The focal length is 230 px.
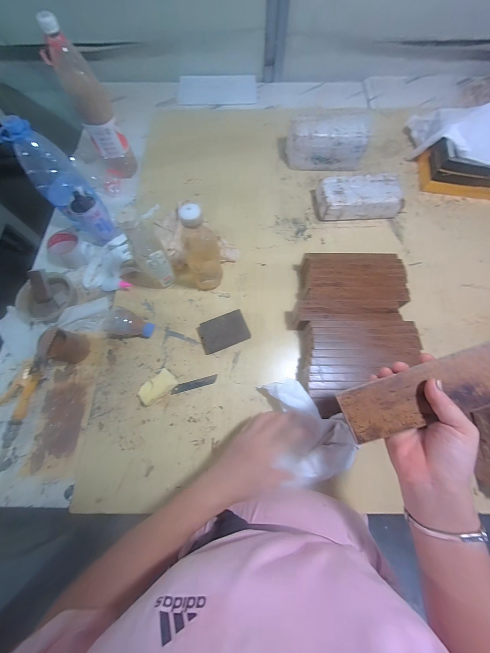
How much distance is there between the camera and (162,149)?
80.0 centimetres

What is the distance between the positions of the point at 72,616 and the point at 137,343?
39.1 cm

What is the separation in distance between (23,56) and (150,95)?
485mm

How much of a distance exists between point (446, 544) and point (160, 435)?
0.437 metres

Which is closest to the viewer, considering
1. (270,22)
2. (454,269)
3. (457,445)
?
(457,445)

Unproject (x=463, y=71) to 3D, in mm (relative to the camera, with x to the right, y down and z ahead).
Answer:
(860, -1004, 902)

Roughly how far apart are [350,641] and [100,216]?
76.2cm

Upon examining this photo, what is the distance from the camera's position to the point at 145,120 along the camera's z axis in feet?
2.702

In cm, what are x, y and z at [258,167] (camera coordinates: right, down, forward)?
(4.3, -49.6, 71.3)

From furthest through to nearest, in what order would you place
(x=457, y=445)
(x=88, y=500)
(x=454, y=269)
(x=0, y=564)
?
(x=0, y=564) → (x=454, y=269) → (x=88, y=500) → (x=457, y=445)

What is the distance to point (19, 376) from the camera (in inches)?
20.23

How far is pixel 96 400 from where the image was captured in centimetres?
48.6

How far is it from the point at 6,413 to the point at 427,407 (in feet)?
2.470

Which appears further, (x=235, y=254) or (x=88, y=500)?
(x=235, y=254)

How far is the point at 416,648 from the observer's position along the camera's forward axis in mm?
171

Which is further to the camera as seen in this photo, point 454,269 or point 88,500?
point 454,269

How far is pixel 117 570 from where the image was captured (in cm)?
27.5

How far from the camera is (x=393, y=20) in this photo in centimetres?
99.4

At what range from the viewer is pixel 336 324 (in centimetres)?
47.7

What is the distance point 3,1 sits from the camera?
709 mm

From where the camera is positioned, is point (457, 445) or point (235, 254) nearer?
point (457, 445)

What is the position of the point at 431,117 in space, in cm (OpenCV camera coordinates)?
(54.7, -61.5, 67.3)

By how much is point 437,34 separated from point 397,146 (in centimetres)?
78.4
